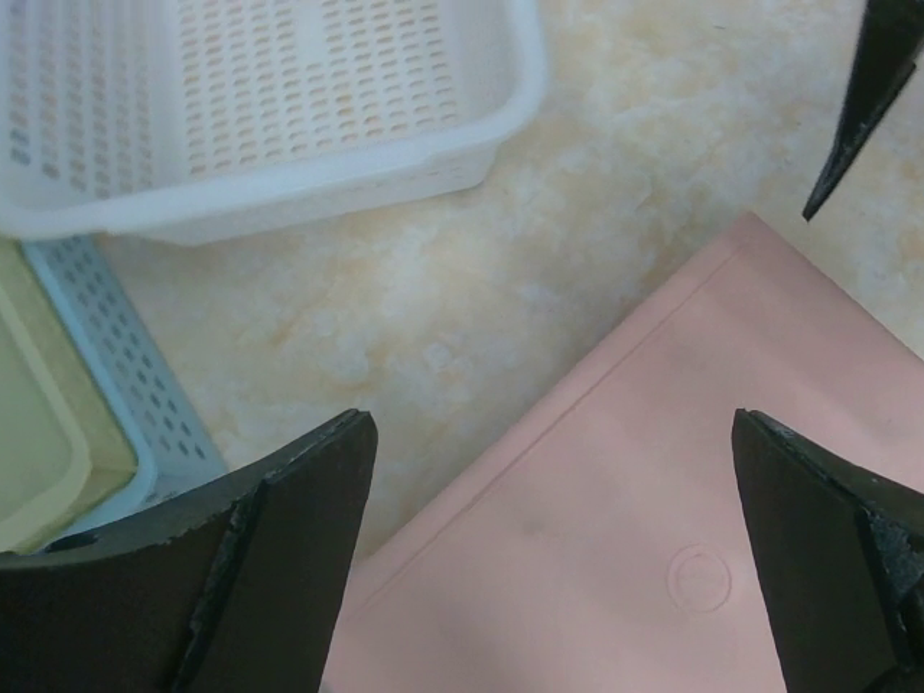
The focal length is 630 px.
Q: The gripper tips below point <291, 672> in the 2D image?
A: No.
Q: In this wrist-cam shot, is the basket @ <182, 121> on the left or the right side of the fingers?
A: Left.
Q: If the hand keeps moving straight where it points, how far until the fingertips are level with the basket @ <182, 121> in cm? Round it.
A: 28 cm.
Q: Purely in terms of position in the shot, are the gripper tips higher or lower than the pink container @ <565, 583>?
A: Higher.
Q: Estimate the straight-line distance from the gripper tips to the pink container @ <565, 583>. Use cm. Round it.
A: 12 cm.
